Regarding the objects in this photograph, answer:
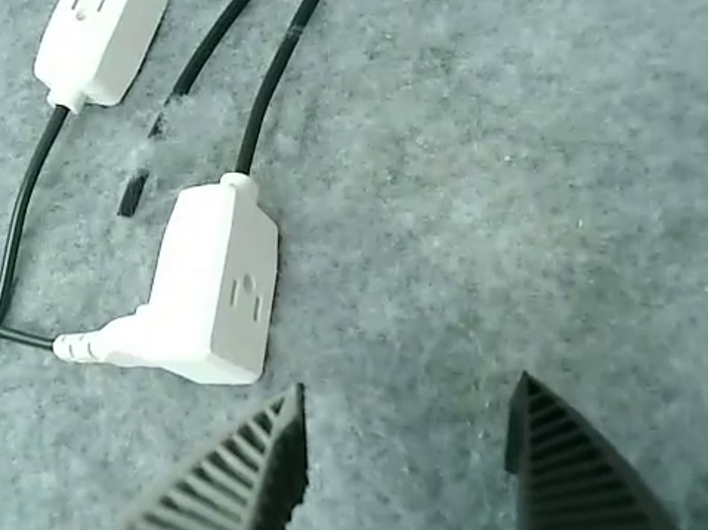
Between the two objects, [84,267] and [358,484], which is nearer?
[358,484]

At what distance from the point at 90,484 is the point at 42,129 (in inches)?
5.37

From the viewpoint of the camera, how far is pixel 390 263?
185 mm

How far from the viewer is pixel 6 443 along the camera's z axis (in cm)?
20.3

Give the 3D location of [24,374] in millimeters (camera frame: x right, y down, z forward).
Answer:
(-102, 34, 211)

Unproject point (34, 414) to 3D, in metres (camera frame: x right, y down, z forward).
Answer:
(-0.096, 0.045, 0.204)

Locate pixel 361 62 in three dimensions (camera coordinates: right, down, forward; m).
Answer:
(0.002, -0.065, 0.217)

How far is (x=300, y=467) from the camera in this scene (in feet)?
0.38

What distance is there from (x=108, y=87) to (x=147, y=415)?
119mm

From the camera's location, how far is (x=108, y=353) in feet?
0.58

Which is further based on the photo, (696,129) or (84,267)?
(84,267)

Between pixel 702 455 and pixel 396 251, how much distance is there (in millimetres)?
90

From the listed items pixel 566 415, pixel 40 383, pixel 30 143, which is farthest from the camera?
pixel 30 143

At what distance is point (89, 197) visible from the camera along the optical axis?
23.2 centimetres

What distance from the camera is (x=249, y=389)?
0.18 meters

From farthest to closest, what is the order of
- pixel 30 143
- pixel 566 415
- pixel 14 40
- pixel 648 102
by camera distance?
1. pixel 14 40
2. pixel 30 143
3. pixel 648 102
4. pixel 566 415

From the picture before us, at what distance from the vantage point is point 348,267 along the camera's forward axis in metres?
0.19

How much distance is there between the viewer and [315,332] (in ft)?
0.60

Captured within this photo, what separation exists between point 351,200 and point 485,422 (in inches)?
3.00

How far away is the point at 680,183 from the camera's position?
16.7cm

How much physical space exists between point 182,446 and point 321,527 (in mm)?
47

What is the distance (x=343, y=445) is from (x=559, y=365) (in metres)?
0.06

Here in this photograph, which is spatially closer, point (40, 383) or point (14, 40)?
point (40, 383)
